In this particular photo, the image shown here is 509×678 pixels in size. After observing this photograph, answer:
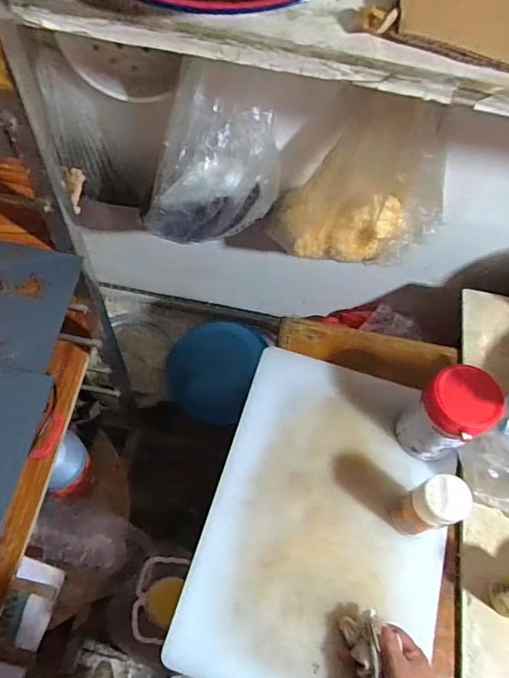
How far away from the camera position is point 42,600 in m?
0.800

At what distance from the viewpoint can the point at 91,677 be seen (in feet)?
3.654

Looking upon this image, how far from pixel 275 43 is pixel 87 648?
1.322 meters

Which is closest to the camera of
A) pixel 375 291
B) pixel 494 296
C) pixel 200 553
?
pixel 200 553

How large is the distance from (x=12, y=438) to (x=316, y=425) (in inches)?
18.24

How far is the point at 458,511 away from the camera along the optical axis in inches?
25.97

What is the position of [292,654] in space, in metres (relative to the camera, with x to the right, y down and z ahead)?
(0.051, 0.427, 0.623)

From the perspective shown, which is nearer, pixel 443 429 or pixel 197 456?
pixel 443 429

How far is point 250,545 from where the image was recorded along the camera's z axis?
692 millimetres

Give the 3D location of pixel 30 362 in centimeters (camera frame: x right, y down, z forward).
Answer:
(-28.9, 3.2, 61.4)

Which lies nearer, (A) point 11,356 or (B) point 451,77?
(B) point 451,77

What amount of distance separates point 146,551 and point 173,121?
2.741 ft

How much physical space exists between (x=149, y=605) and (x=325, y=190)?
0.810 m

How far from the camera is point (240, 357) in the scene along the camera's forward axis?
1329 millimetres

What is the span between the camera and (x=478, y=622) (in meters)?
0.671

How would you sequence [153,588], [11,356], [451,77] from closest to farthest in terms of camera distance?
[451,77] < [11,356] < [153,588]

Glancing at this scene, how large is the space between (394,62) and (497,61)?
8.6 cm

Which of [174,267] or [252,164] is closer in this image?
[252,164]

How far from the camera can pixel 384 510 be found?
30.15 inches

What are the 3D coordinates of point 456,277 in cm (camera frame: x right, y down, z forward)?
(41.8, -11.9, 111.9)

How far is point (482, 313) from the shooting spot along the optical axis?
0.967m

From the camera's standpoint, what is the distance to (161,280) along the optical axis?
1.325 meters

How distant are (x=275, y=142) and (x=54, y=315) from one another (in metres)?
0.441
